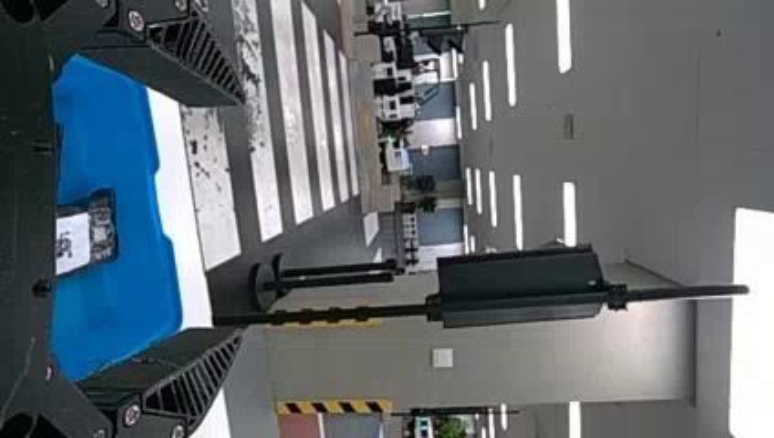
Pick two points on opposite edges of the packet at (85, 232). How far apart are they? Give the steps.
Physical span ≈ 6.9 cm
Edges: (84, 202), (87, 268)
Span in pixels = √((87 − 84)² + (268 − 202)²) = 66 px
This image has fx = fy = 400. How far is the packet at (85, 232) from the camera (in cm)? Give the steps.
Depth = focal length × physical span / span in pixels = 400 × 6.9 / 66 = 41.8 cm
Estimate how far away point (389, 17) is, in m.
8.368
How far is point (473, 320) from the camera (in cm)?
181.6
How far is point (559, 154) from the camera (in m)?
4.552
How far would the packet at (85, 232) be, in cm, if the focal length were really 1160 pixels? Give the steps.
Depth = focal length × physical span / span in pixels = 1160 × 6.9 / 66 = 121.3 cm
